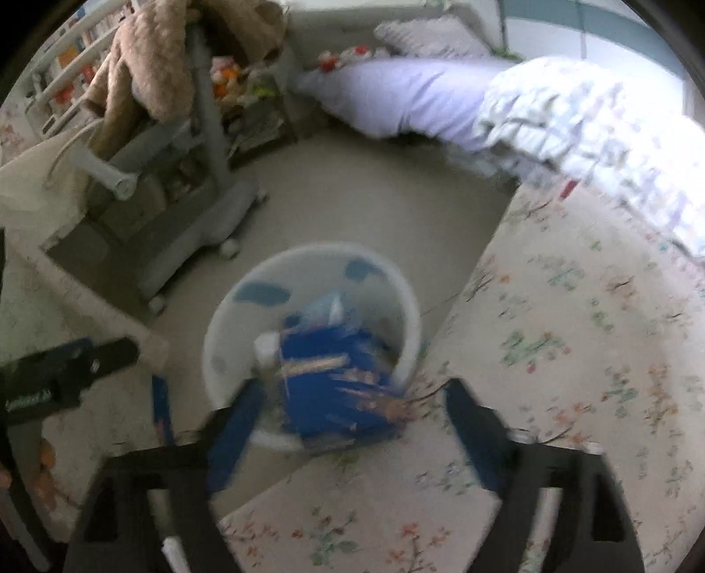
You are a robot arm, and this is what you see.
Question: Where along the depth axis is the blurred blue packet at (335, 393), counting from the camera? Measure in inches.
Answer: 5.5

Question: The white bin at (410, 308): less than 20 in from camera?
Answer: Yes.

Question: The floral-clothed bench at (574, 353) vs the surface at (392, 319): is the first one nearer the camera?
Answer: Yes.

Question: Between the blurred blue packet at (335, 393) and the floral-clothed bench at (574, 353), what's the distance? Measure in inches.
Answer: 6.5

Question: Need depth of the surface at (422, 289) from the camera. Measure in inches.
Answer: 23.3

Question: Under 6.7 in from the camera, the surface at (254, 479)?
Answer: No.

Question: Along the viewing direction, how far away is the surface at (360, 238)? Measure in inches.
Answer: 29.1

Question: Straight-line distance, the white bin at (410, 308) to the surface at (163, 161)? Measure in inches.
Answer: 34.4

